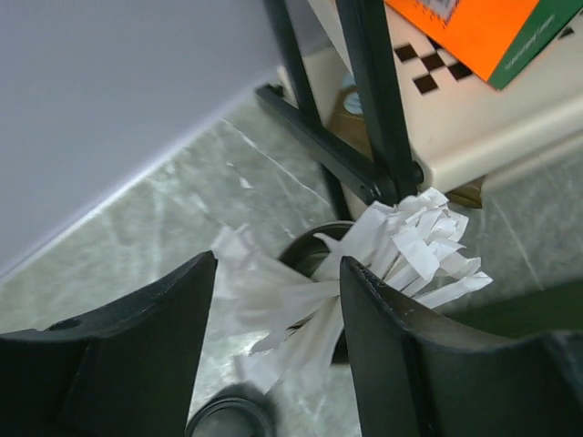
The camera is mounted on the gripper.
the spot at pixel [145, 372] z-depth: 81 mm
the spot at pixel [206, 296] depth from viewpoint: 138 mm
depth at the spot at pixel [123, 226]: 433 mm
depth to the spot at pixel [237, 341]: 397 mm
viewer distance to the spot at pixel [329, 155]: 248 mm
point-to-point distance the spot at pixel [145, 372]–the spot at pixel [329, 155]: 195 mm
